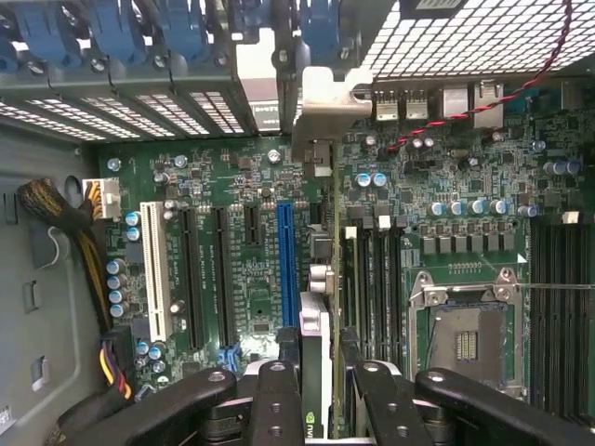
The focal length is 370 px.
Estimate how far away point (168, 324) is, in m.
0.227
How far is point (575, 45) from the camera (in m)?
0.163
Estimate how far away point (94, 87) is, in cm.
12.3
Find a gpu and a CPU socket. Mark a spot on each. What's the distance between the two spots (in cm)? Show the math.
Gpu: at (315, 321), depth ≈ 13.7 cm
CPU socket: at (465, 339), depth ≈ 24.0 cm
Difference across the image ≈ 11.1 cm
Depth difference = 24.0 − 13.7 = 10.3 cm
Straight-line distance = √(difference across the image² + depth difference²) = √(11.1² + 10.3²) = 15.1 cm
